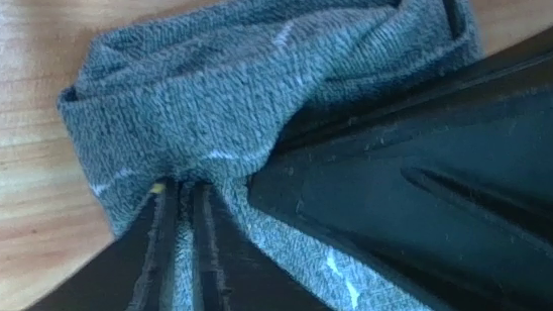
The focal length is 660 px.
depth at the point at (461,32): 14.8 centimetres
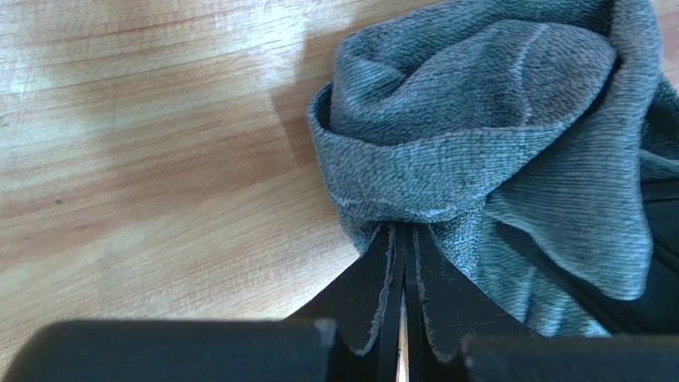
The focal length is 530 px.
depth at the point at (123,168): 12.1 centimetres
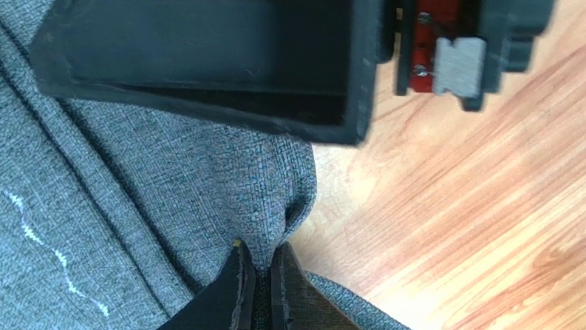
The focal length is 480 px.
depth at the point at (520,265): 23.8 centimetres
